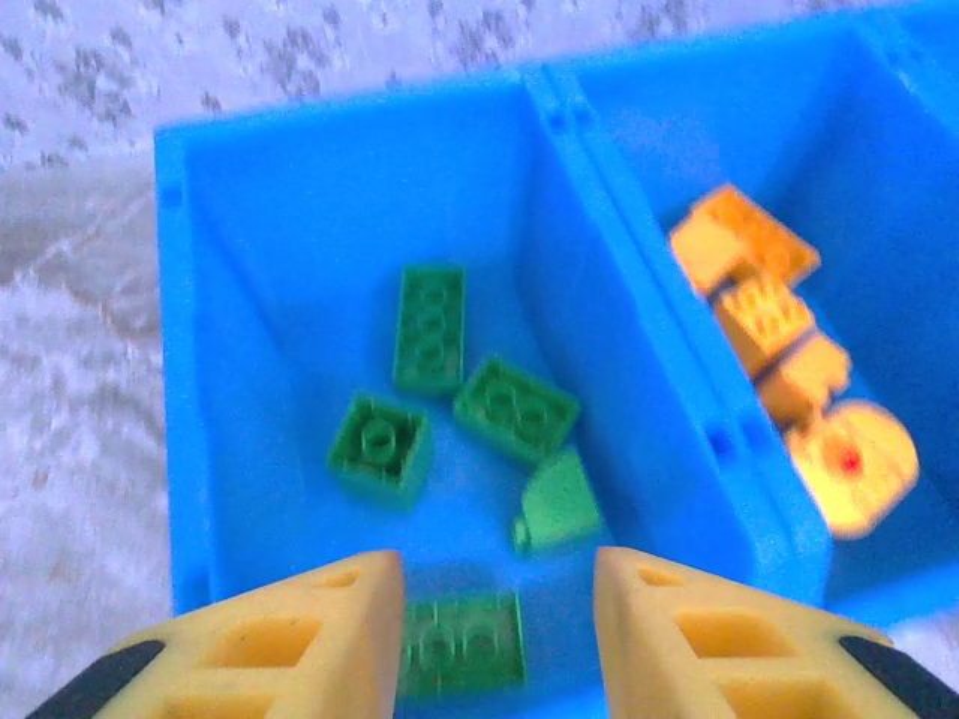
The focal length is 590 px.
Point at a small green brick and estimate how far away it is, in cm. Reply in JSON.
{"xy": [561, 516], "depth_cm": 22.9}
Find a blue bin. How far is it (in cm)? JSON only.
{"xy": [544, 179], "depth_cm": 24.2}
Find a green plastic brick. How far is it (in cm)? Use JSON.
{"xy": [525, 415], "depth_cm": 26.6}
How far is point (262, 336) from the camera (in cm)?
26.4
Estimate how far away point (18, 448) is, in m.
0.274
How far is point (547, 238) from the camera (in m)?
0.256
